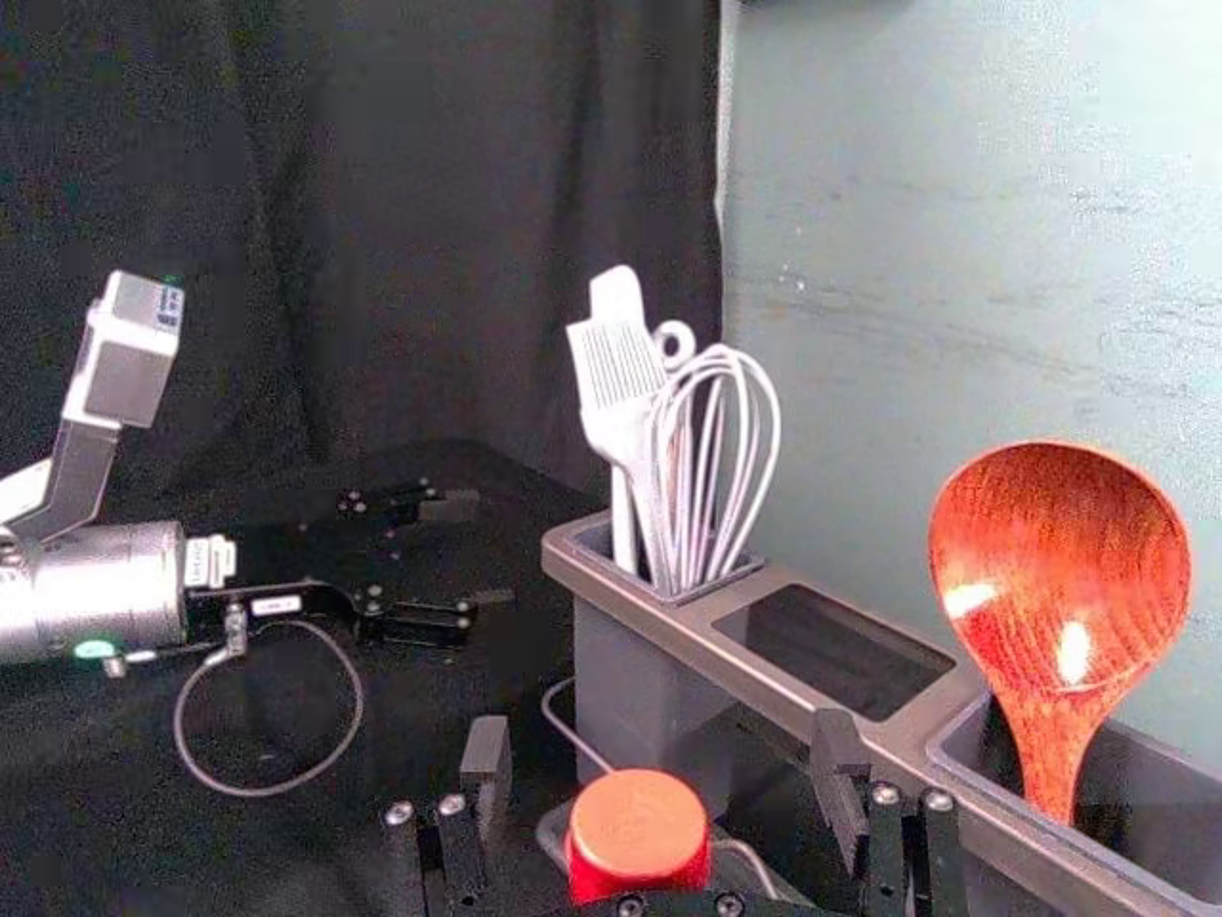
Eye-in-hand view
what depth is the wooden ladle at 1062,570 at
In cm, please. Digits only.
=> 20.1
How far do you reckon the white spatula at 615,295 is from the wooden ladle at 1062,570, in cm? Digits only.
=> 18.1
